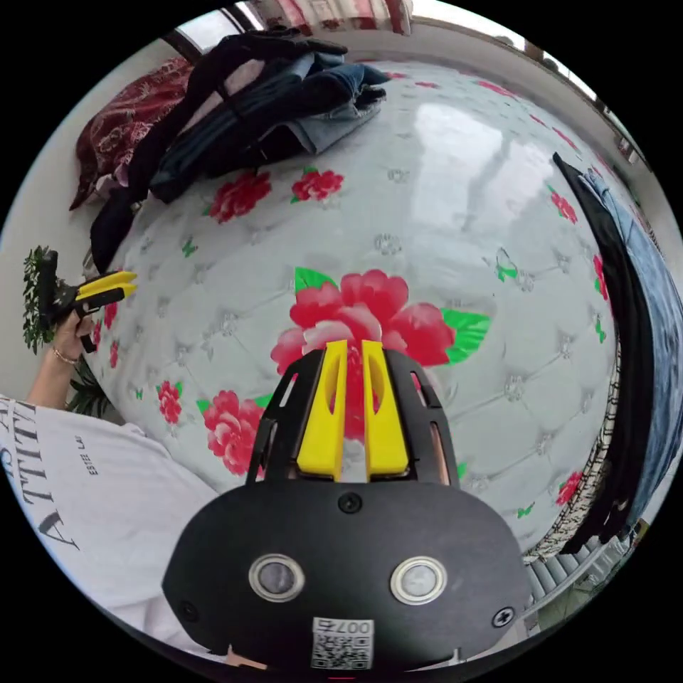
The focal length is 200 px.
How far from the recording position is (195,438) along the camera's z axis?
0.861 feet

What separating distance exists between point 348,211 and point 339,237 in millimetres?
45

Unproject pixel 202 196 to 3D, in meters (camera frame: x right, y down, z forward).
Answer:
(-0.308, -0.329, 0.294)

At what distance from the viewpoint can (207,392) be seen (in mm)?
255

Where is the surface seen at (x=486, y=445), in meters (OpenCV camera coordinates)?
(0.170, 0.115, 0.185)

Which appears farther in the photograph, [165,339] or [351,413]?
[165,339]

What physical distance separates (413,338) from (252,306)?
0.664 ft

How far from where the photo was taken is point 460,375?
0.196m

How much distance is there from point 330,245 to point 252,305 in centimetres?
12.6

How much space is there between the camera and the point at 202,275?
0.269 metres

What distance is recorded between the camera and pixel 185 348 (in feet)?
0.880

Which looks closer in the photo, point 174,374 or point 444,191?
point 444,191

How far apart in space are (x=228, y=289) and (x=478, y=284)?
0.332 m

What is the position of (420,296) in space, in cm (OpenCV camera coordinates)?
(8.6, -5.8, 20.9)

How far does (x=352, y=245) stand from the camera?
226mm

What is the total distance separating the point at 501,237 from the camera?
19.3 centimetres

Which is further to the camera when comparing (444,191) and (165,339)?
(165,339)

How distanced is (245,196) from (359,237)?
0.772 feet

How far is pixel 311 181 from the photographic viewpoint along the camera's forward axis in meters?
0.246

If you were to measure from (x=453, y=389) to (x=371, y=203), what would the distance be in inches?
10.05

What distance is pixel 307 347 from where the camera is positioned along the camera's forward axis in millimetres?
227
